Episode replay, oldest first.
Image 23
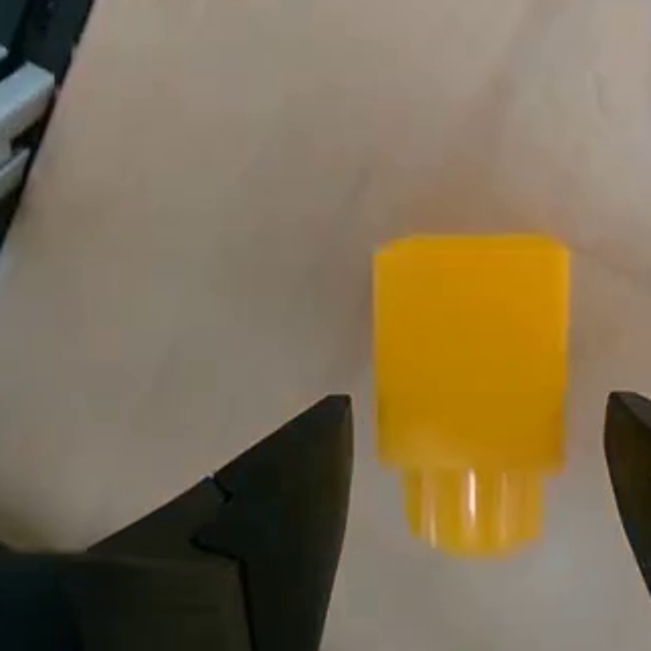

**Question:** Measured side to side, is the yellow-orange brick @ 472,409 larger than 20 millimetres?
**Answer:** Yes

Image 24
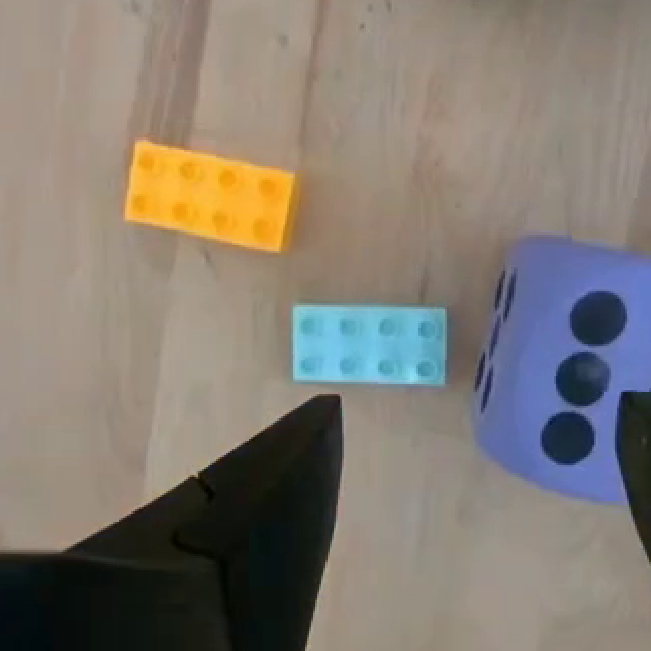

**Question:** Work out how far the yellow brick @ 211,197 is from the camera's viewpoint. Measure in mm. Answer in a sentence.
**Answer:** From the viewpoint of this photo, the yellow brick @ 211,197 is 253 millimetres away.

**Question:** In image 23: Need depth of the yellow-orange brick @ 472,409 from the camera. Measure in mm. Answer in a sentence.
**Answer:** The camera depth at the yellow-orange brick @ 472,409 is 104 millimetres.

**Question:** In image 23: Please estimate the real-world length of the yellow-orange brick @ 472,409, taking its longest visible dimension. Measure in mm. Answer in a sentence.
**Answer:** A ruler laid along the yellow-orange brick @ 472,409 would read about 54 millimetres.

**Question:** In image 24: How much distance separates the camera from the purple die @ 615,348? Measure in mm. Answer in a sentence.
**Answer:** From where the picture was taken, the purple die @ 615,348 is about 197 millimetres away.

